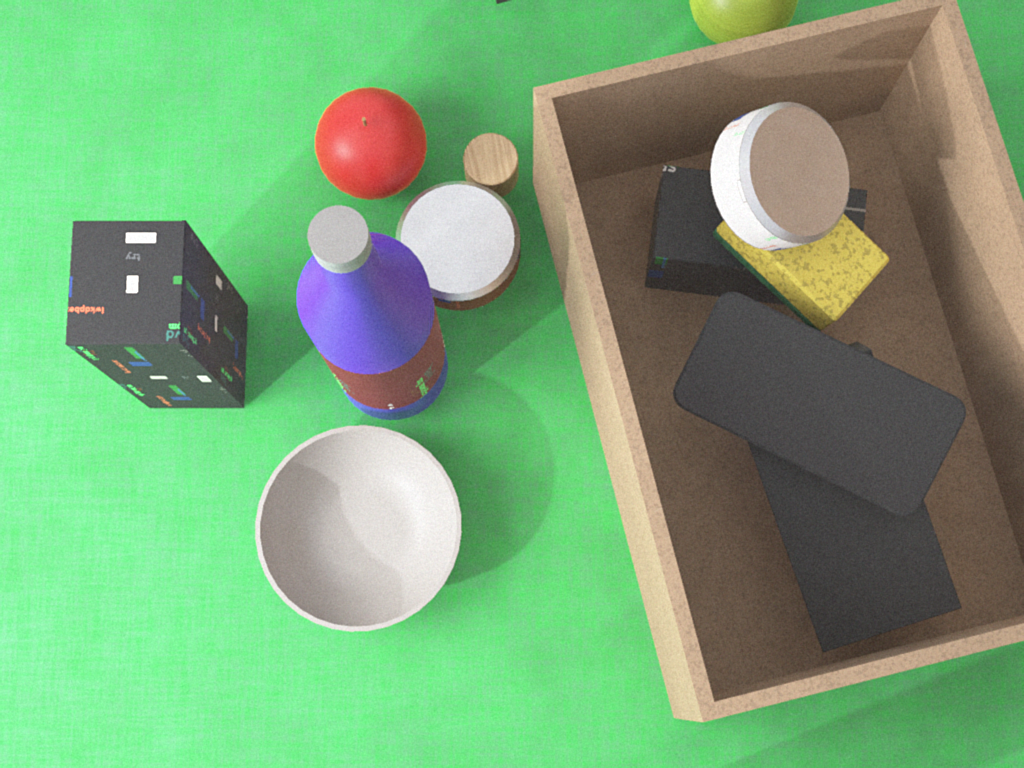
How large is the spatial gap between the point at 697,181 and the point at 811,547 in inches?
9.78

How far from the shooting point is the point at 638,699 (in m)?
0.988

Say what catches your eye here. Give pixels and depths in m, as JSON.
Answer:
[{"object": "bowl", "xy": [358, 528], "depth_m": 1.010}]

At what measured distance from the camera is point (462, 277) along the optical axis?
101.2 centimetres

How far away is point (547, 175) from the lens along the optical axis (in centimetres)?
94.2

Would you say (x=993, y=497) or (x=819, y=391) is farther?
(x=993, y=497)

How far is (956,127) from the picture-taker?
36.56 inches

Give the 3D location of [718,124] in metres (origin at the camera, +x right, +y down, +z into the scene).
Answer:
(0.139, -0.175, 1.011)

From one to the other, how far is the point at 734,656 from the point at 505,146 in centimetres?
37.7

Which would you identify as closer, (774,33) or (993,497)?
(774,33)

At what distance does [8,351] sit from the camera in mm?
1042

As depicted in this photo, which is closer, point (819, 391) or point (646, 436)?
point (819, 391)

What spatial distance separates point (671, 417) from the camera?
1.023m

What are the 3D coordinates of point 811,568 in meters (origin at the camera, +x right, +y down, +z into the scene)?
(0.183, 0.113, 0.917)

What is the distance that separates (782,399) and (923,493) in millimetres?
99

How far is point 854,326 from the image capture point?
1.035 meters

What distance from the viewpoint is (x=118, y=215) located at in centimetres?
106.1

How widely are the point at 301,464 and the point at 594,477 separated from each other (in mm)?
197
